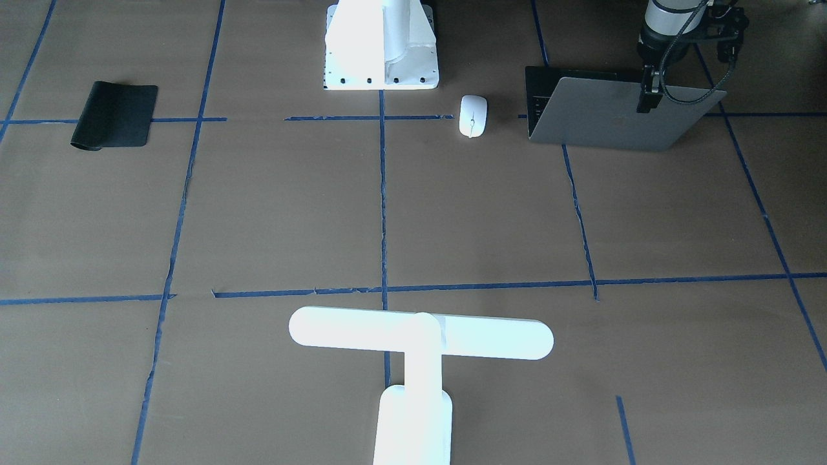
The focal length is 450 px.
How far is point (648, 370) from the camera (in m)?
0.793
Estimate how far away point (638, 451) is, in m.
0.739
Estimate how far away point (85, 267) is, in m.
0.828
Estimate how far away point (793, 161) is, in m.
1.007
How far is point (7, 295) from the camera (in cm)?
80.3
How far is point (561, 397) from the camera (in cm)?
77.0
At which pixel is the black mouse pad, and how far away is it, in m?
(136, 103), 0.982 m
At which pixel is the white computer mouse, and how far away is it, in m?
(472, 123), 0.972 m
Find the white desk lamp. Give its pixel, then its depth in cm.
(415, 418), 42.5 cm
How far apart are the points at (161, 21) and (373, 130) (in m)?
0.608
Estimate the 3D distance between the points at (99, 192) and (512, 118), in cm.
88.0
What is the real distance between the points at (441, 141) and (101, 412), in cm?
79.5
